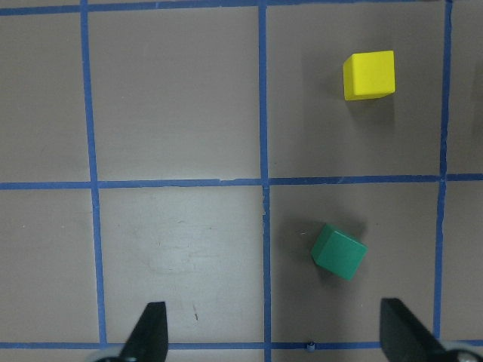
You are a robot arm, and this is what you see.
how far is the green block at 337,252 in front of gripper along the direction its pointing
Use mm. A rough figure will do. Spell it out. Two hundred sixty-nine millimetres.
From the fingertips, how far forward (along the gripper axis) is the yellow block at 370,78 (mm)? A rough figure will do. Spell it out. Two hundred seventy-five millimetres.
The yellow block at 370,78 — how much sideways and how much up or down to line up (mm)? A rough figure will do. Spell it out. Right by one hundred thirty-six millimetres and up by one hundred fifty-one millimetres.
